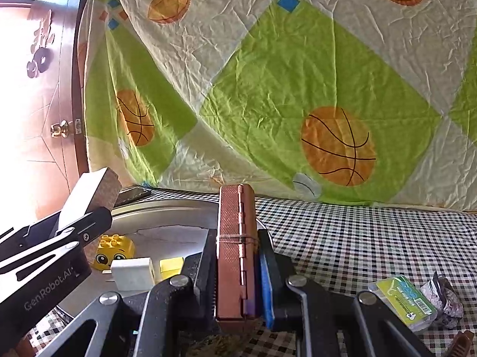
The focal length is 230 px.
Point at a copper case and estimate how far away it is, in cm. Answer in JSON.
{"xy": [235, 256], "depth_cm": 9.6}
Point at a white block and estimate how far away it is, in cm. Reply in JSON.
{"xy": [132, 273], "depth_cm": 22.5}
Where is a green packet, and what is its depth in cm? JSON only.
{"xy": [403, 299], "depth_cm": 16.0}
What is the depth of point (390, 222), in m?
0.362
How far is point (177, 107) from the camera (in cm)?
54.9
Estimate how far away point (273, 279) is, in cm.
8.1
